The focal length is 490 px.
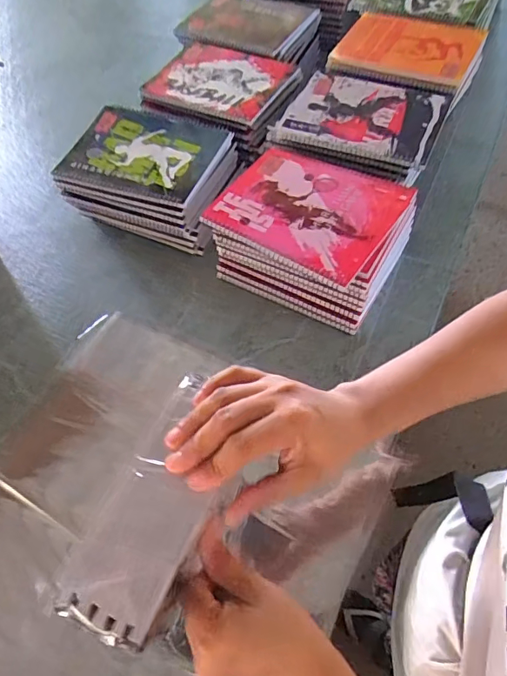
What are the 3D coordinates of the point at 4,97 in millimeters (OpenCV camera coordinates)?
(-486, -469, 949)

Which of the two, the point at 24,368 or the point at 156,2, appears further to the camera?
the point at 156,2

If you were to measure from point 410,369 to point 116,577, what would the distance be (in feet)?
0.794

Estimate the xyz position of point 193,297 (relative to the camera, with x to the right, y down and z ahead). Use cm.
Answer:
(-7.8, -5.3, 63.3)

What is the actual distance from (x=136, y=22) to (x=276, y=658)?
120.6 centimetres

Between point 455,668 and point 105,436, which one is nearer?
point 455,668

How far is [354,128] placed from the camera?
641mm

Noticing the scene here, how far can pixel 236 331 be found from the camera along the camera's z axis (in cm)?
59.9

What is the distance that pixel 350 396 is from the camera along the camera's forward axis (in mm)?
343

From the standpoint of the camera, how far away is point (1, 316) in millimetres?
638

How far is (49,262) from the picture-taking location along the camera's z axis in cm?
67.9

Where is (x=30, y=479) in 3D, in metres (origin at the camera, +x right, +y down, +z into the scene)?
(-0.237, 0.151, 0.512)

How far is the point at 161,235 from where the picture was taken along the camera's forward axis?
65.5 cm

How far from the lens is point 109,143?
0.663 metres

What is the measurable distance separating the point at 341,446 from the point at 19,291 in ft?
1.770

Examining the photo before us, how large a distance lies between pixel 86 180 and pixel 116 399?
291 millimetres

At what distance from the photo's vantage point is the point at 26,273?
67.6 centimetres

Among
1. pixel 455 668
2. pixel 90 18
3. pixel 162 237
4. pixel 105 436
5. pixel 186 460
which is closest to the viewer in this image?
pixel 186 460

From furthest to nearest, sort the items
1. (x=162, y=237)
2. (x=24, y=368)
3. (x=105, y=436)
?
1. (x=162, y=237)
2. (x=24, y=368)
3. (x=105, y=436)

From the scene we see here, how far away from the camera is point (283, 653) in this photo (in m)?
0.286

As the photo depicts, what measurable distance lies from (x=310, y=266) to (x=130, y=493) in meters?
0.316

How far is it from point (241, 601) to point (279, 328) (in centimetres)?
34.5
